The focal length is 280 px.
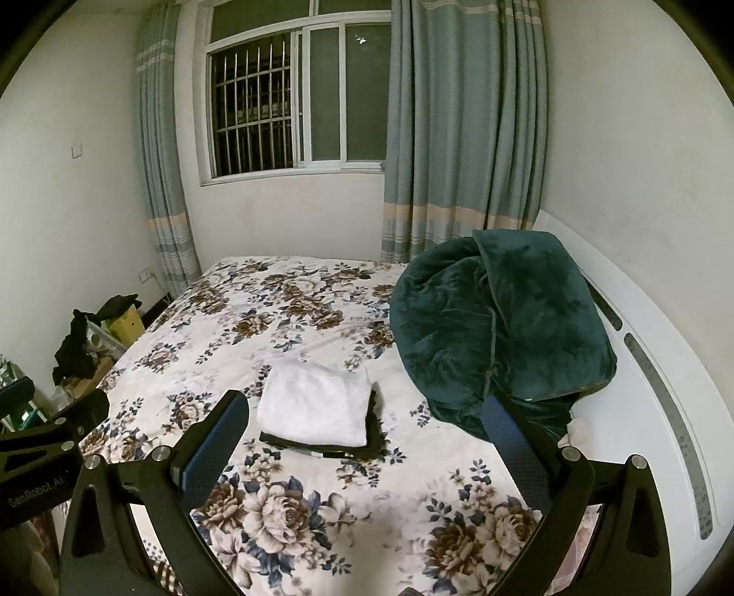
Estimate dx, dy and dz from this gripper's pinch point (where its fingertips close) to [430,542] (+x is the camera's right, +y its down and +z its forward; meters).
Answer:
(0.153, 0.544, 0.380)

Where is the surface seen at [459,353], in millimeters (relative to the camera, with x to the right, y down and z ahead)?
(303, 150, 898)

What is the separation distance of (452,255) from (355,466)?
2.832ft

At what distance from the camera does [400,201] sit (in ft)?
5.116

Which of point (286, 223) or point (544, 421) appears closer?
point (544, 421)

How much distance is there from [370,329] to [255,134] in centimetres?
171.4

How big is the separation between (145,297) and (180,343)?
1264 millimetres

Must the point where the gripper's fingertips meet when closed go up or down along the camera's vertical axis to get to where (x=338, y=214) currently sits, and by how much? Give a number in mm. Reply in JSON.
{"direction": "up", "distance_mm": 620}

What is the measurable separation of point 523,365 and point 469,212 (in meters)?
1.049

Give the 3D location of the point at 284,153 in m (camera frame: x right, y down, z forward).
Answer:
(-0.623, -1.144, 1.807)

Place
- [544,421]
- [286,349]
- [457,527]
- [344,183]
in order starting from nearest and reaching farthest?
[457,527], [544,421], [286,349], [344,183]

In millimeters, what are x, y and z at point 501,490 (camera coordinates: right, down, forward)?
(380, 523, 620)

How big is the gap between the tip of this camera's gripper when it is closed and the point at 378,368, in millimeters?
912

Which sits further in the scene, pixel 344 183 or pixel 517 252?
pixel 344 183

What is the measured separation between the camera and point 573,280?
2.828 ft

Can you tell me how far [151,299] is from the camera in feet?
6.066

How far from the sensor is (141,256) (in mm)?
1689

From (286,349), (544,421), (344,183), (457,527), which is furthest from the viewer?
(344,183)

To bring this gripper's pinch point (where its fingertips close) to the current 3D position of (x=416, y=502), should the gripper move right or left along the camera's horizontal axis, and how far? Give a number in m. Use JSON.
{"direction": "right", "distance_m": 0.126}

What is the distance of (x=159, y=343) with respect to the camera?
100.8cm

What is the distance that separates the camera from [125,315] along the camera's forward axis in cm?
133.9

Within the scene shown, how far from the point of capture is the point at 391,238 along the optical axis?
5.512 ft

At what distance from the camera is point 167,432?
26.86 inches

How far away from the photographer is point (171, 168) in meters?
1.449

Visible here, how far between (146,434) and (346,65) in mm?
2299

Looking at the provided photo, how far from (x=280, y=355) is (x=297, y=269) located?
2.293 feet

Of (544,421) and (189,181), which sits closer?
(544,421)
